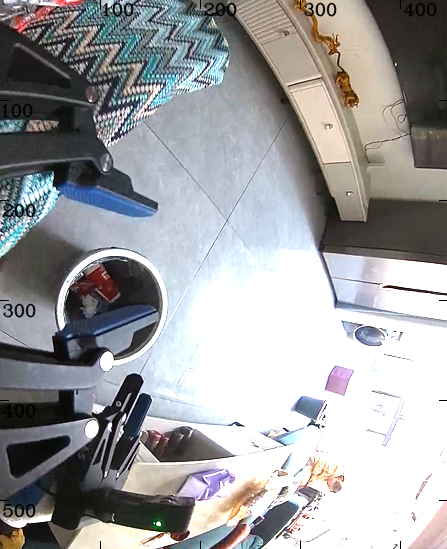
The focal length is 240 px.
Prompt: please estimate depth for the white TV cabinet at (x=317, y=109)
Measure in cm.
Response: 109.5 cm

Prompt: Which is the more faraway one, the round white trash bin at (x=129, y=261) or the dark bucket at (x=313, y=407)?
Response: the dark bucket

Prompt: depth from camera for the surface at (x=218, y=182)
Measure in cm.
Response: 95.6 cm

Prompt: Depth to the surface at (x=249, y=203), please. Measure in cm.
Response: 112.4 cm

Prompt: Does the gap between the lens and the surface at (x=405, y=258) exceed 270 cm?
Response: nope

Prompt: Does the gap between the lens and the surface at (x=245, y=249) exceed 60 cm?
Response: yep

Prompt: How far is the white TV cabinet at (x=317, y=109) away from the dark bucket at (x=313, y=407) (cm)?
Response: 255.6 cm

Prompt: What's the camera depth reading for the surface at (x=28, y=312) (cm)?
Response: 49.7 cm

